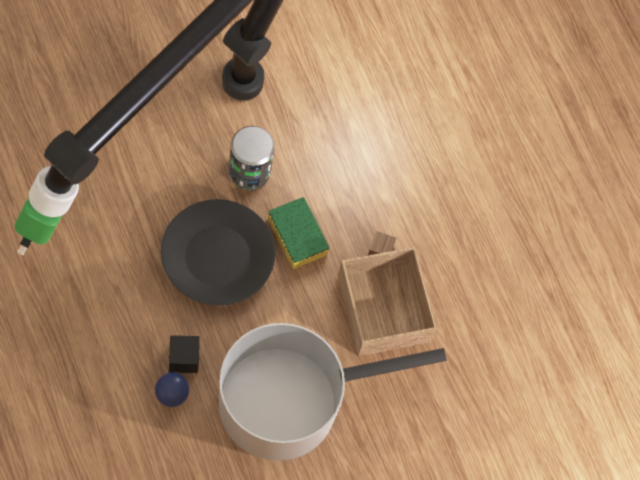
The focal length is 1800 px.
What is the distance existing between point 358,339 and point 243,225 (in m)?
0.287

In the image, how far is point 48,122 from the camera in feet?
10.271

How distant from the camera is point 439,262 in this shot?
309.6cm

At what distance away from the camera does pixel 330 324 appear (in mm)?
3035

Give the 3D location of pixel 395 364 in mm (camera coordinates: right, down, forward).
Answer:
(121, 199, 2881)

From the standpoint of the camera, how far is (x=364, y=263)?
9.965 ft

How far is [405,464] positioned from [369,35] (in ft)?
2.619

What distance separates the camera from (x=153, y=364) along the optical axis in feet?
9.778

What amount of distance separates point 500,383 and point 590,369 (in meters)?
0.158

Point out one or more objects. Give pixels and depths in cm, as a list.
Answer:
- block (184, 354): 294.1 cm
- bin (386, 301): 305.7 cm

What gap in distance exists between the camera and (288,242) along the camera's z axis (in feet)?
10.002

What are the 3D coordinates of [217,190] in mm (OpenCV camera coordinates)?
(-177, -86, 3110)

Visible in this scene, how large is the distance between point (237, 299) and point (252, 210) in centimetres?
16.4

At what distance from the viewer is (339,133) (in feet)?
10.410

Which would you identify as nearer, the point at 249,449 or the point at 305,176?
the point at 249,449

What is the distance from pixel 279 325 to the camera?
9.535ft
